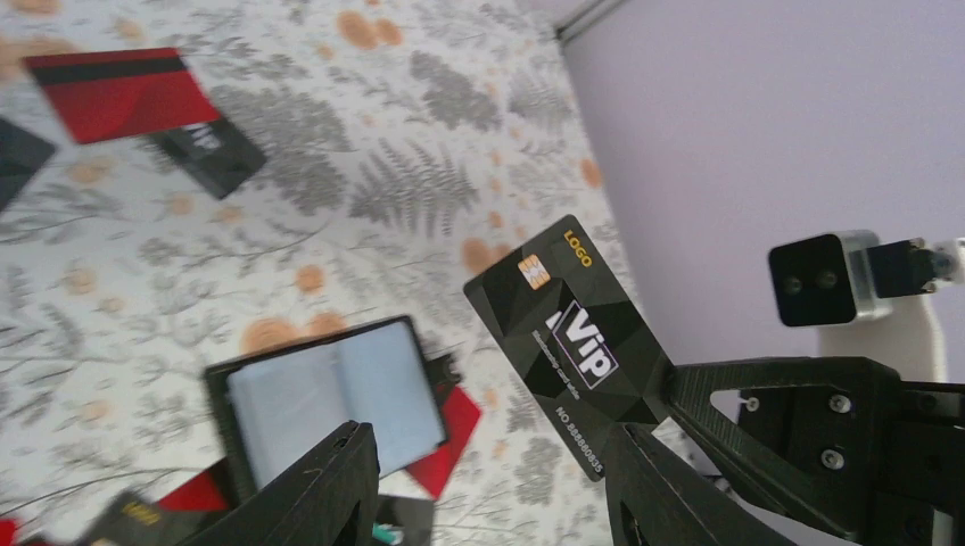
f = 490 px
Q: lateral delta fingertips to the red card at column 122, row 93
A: Left by 214 mm.
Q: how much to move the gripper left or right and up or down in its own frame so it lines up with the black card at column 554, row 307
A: Right by 24 mm, then down by 22 mm.
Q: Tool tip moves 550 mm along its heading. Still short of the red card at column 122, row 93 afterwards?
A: Nope.
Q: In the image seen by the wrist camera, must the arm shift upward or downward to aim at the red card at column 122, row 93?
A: Up.
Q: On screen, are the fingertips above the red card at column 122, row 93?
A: Nope.
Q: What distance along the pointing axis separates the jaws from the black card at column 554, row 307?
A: 96 mm.
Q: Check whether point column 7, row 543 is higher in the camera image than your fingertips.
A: Nope.
